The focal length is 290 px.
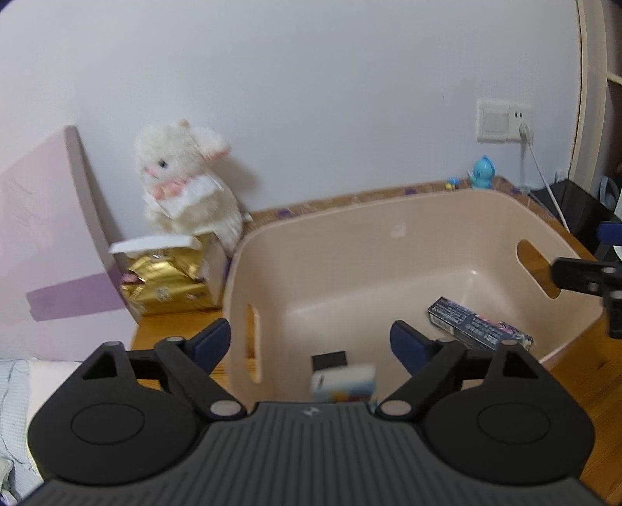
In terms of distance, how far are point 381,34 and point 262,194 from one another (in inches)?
14.58

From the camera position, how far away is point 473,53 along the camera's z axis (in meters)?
0.39

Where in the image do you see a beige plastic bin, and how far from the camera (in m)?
[350, 249], 0.308 m

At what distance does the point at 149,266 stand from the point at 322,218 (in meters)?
0.25

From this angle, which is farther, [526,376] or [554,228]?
[554,228]

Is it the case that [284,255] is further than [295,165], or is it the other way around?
[295,165]

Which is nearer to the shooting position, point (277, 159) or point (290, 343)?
point (290, 343)

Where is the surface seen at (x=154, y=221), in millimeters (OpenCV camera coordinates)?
(-239, -51, 395)

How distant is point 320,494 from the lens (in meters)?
0.04

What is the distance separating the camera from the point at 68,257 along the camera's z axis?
443 mm

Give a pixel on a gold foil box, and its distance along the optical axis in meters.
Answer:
(167, 280), 0.348 meters

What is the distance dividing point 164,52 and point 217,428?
0.53m

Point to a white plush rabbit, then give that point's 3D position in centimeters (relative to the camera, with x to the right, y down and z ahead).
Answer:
(187, 191), at (-17.8, -9.0, 38.2)

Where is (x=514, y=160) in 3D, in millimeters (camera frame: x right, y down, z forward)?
(487, -225, 540)

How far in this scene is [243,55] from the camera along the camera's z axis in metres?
0.38

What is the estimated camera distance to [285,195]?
54.6 centimetres

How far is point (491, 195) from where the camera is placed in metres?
0.28

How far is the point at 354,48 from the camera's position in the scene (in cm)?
39.0

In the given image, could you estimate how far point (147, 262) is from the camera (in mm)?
354

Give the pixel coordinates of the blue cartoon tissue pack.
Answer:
[344,383]

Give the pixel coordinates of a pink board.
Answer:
[51, 234]

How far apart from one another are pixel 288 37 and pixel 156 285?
0.43 meters
